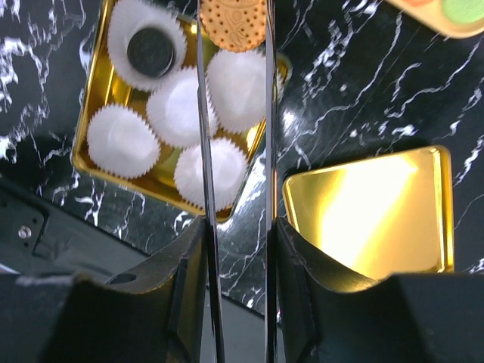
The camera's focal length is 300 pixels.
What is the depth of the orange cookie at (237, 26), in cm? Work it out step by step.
True size ≈ 4.1 cm
Edge pixels: (202, 26), (265, 26)
Apparent size = 265 - 202 = 63 px
Depth = focal length × true size / apparent size = 300 × 4.1 / 63 = 19.5 cm
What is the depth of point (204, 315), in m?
0.40
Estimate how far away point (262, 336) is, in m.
0.41
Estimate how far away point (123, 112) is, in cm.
28.9
